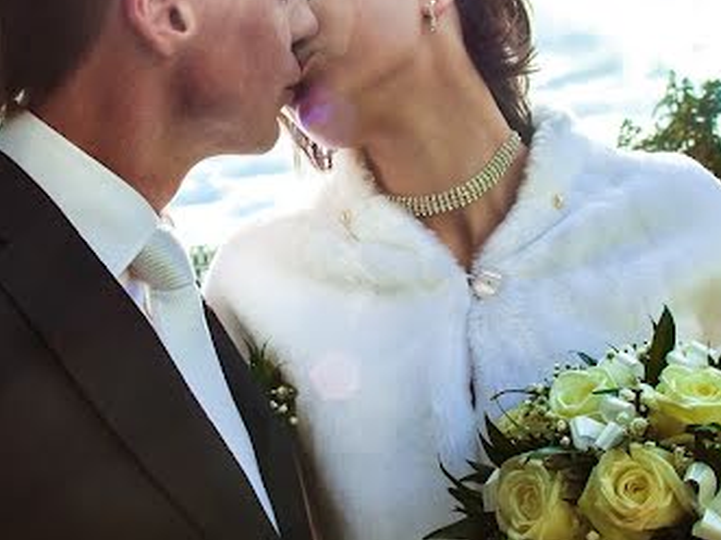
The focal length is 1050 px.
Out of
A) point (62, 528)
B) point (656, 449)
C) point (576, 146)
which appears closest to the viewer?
point (62, 528)

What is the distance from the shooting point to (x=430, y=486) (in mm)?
2071

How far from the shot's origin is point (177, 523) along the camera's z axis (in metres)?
1.38

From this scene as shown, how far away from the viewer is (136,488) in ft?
4.46

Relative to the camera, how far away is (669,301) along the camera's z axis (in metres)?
2.23

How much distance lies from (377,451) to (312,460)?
0.16 meters

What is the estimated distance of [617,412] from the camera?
1584 mm

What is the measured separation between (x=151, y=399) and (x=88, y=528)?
19cm

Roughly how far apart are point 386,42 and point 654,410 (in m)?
1.07

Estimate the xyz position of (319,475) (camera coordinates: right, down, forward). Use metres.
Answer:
(-0.09, 0.42, 2.16)

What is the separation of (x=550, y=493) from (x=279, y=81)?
2.62 ft

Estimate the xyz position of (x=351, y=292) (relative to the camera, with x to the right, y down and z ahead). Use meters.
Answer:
(-0.03, 0.05, 2.31)

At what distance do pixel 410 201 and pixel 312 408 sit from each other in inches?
21.9

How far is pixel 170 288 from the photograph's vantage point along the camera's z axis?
5.54 feet

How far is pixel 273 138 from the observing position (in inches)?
72.3

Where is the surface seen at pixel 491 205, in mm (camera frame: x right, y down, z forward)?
(287, -146, 2425)

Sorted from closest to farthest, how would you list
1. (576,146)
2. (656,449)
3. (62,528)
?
(62,528), (656,449), (576,146)

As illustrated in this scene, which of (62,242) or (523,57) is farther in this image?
(523,57)

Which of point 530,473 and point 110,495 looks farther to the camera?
point 530,473

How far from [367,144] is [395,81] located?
0.18 metres

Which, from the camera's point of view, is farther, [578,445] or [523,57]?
[523,57]

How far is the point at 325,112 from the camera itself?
236 cm

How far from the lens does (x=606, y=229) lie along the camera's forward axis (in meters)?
2.23
